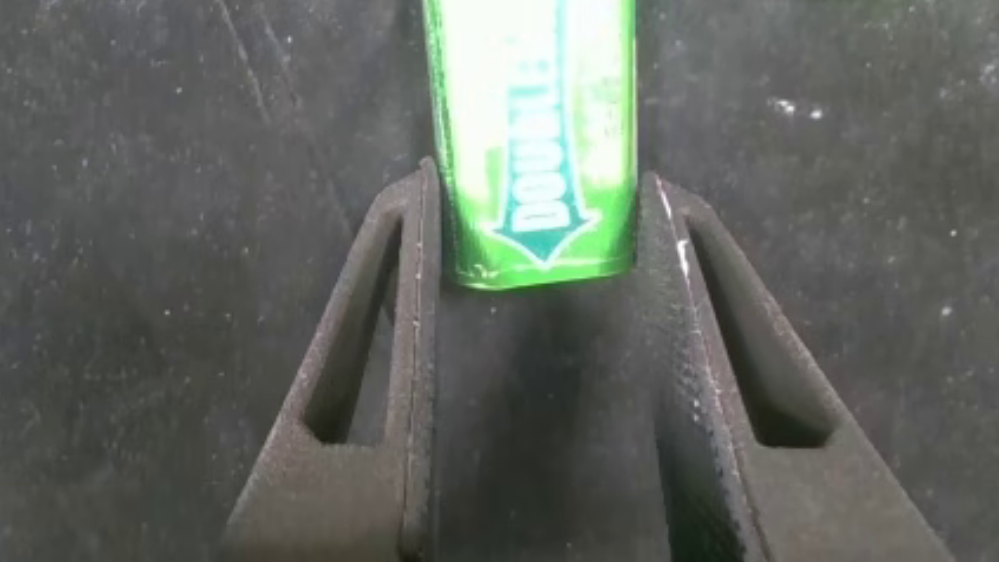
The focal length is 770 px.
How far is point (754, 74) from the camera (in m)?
0.130
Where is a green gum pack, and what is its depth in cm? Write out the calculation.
Position in the image: (523, 43)
Edges: (428, 48), (633, 47)
Size in the image = sqrt((633 - 428)^2 + (48 - 47)^2) = 205 px
True size ≈ 3.0 cm
Distance from the camera = focal length * true size / size in the image = 770 * 3.0 / 205 = 11.3 cm
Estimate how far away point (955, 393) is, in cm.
15.6
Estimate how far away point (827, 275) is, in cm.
14.4
